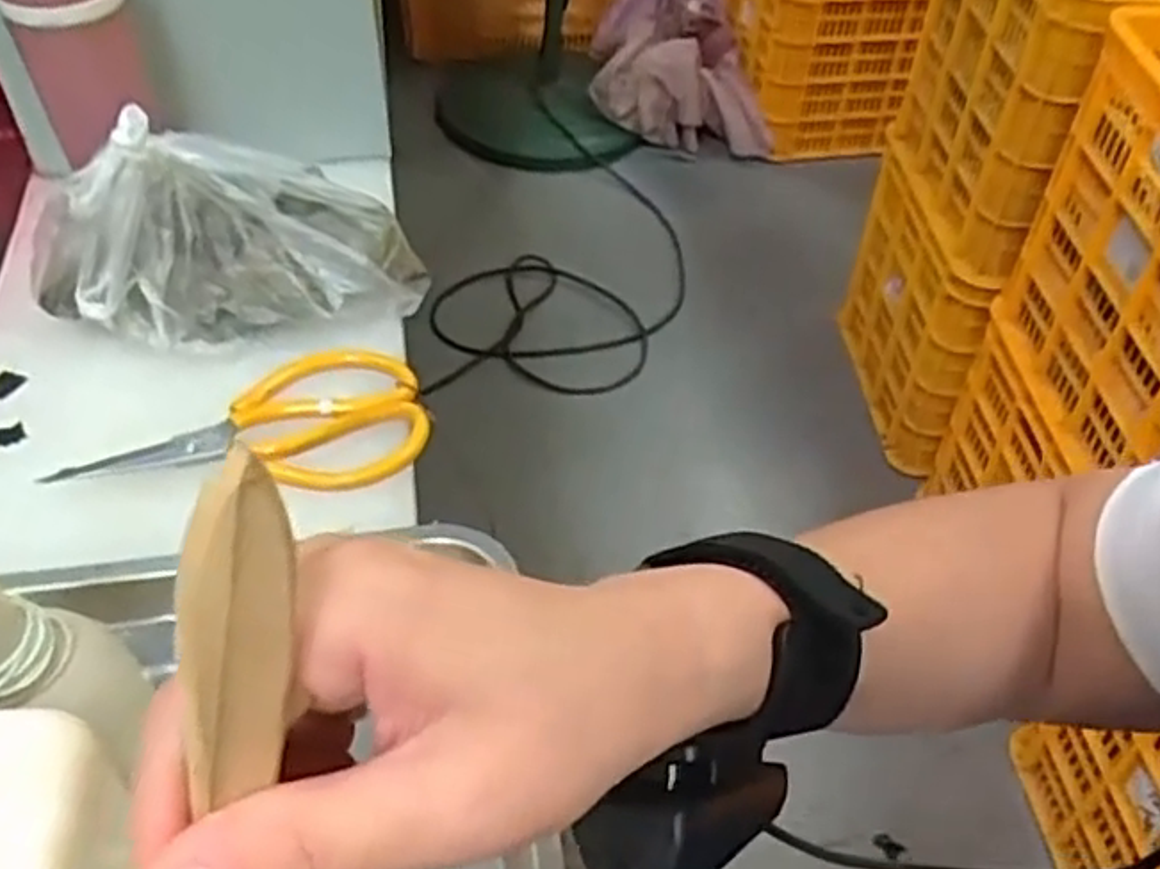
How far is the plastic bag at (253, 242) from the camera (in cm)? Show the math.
Opposite edges: (50, 188), (413, 312)
True span ~ 22.3 cm
Apparent span = sqrt((413 - 50)**2 + (312 - 188)**2) = 384 px
Focal length ~ 1060 px
Depth = focal length * true span / apparent span = 1060 * 22.3 / 384 = 61.6 cm
